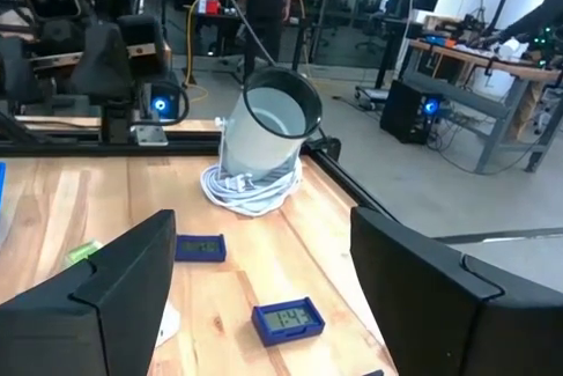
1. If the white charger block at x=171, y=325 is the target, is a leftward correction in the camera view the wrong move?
no
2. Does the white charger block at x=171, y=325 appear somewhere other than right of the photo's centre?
yes
